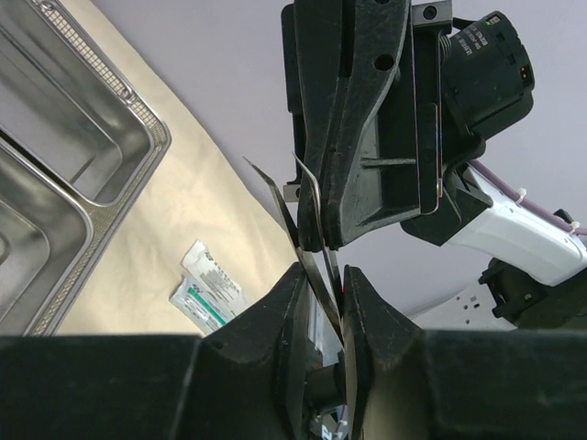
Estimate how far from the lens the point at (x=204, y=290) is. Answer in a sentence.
By my estimate, the point at (x=204, y=290) is 52cm from the camera.
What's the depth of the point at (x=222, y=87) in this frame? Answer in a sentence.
The z-distance from the camera to the point at (x=222, y=87) is 69cm.
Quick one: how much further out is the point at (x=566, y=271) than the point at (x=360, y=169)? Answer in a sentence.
Along the optical axis, the point at (x=566, y=271) is offset behind the point at (x=360, y=169) by 24cm.
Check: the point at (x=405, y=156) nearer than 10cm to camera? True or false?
false
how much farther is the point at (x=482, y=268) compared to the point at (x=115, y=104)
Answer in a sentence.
The additional distance from the camera to the point at (x=482, y=268), beyond the point at (x=115, y=104), is 40cm.
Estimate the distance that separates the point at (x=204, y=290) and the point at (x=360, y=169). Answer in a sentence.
The Euclidean distance from the point at (x=204, y=290) to the point at (x=360, y=169) measures 42cm.
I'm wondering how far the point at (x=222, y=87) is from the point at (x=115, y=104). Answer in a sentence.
A straight line from the point at (x=115, y=104) to the point at (x=222, y=87) would be 25cm long.
